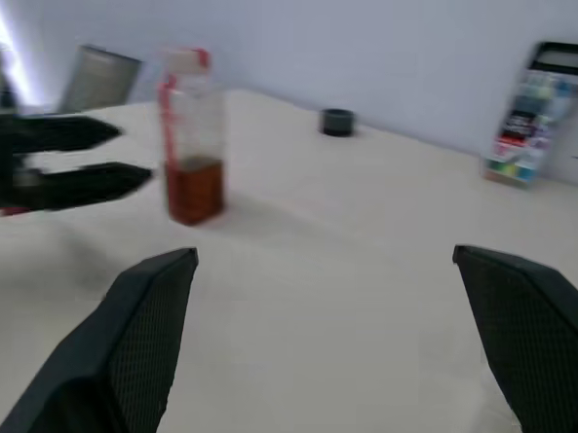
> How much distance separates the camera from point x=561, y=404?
6.4 cm.
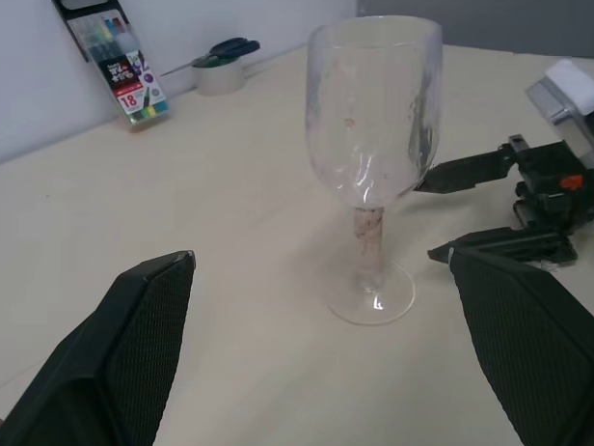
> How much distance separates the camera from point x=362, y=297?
28.4 cm.
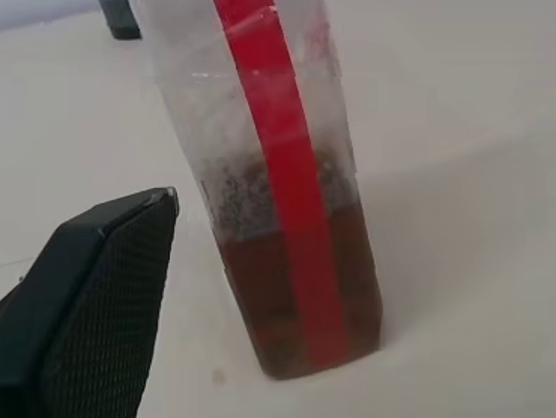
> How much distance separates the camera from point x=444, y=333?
20.2 cm.
